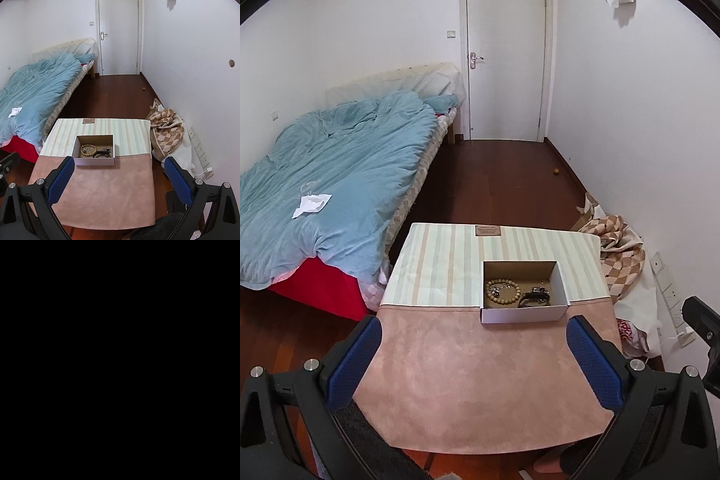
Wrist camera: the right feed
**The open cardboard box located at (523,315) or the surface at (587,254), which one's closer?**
The open cardboard box located at (523,315) is the nearer one.

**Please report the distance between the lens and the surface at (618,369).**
It's roughly 63 mm from the lens.

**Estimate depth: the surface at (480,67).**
Estimated at 1858 mm.

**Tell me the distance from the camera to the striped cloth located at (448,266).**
Somewhere near 580 mm.

